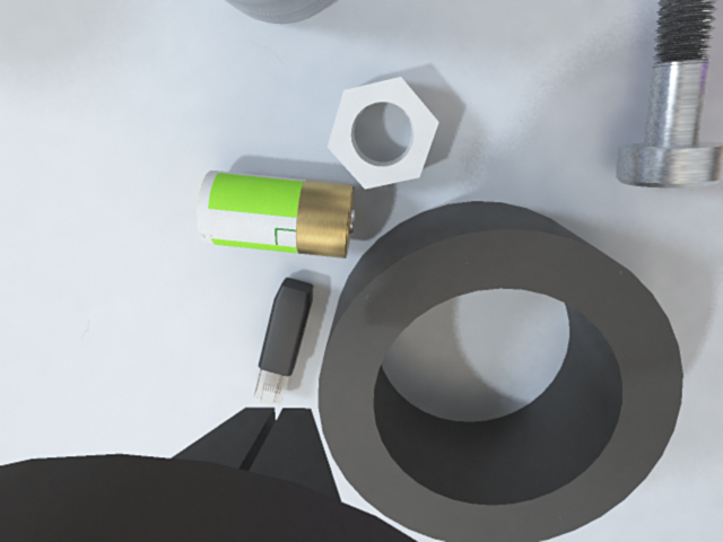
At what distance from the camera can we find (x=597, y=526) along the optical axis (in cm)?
22.7

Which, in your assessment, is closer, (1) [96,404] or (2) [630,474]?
(2) [630,474]

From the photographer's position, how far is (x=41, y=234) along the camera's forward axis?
0.200 metres

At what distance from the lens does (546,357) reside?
0.671 feet

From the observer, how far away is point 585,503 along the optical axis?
0.167 meters

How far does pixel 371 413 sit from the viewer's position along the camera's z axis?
0.161 meters

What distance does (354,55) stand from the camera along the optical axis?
0.575 feet

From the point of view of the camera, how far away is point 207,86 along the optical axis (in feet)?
0.592

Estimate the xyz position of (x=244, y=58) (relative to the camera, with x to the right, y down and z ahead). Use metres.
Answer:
(-0.041, -0.074, 0.177)

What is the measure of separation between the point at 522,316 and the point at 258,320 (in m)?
0.105

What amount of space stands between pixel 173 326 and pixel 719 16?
22.4cm

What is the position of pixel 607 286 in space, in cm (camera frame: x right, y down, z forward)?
(7.0, 0.4, 14.5)

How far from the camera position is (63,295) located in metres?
0.207

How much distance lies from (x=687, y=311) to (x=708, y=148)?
7.3cm

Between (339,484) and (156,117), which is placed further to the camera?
(339,484)

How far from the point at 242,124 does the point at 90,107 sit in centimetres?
5.5
